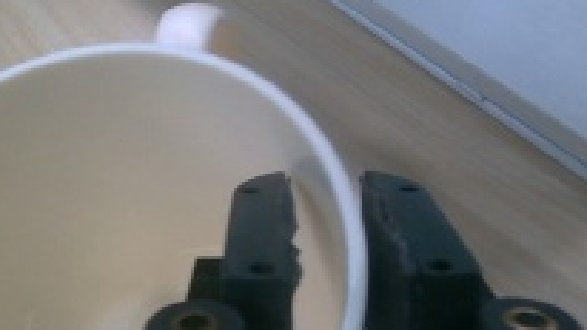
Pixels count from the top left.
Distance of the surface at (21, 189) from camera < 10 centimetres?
nope

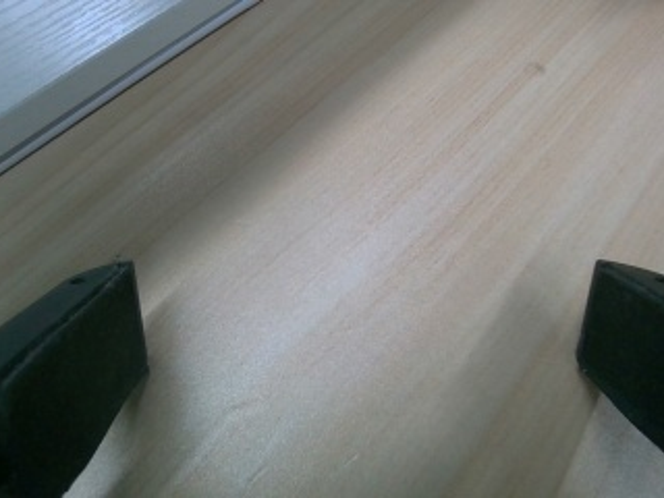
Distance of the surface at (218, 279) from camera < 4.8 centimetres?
nope

